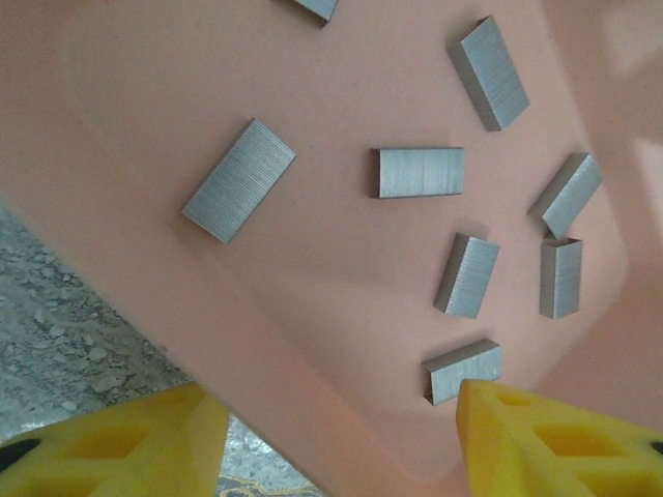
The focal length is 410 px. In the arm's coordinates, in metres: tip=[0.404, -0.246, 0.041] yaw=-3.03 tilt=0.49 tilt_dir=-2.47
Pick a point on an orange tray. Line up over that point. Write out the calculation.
Orange tray: pixel (155, 93)
Going straight down, the gripper lands at: (312, 365)
Error right in the image ≈ -0.034 m
Error up in the image ≈ 0.068 m
Image right, in the arm's axes = (cos(yaw), sin(yaw)) = (cos(-3.03), sin(-3.03)) = (-0.994, -0.111)
Image up, in the arm's axes = (-sin(yaw), cos(yaw)) = (0.111, -0.994)
Move = error right × image right + error up × image up = -0.034 × (-0.994, -0.111) + 0.068 × (0.111, -0.994) = (0.041, -0.064) m
Goal = tip + move = (0.404, -0.246) + (0.041, -0.064) = (0.445, -0.310) m
Length of the move = √(0.041² + (-0.064)²) = 0.076 m
Lined up to begin with (within 0.02 m)? 0.076 ≥ 0.02, so no
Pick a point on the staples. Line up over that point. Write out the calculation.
Staples: pixel (419, 172)
Going straight down, the gripper lands at: (312, 365)
Error right in the image ≈ 0.028 m
Error up in the image ≈ 0.051 m
Image right, in the arm's axes = (cos(yaw), sin(yaw)) = (cos(-3.03), sin(-3.03)) = (-0.994, -0.111)
Image up, in the arm's axes = (-sin(yaw), cos(yaw)) = (0.111, -0.994)
Move = error right × image right + error up × image up = 0.028 × (-0.994, -0.111) + 0.051 × (0.111, -0.994) = (-0.022, -0.054) m
Goal = tip + move = (0.404, -0.246) + (-0.022, -0.054) = (0.382, -0.300) m
Length of the move = √((-0.022)² + (-0.054)²) = 0.058 m
Lined up to begin with (within 0.02 m)? 0.058 ≥ 0.02, so no
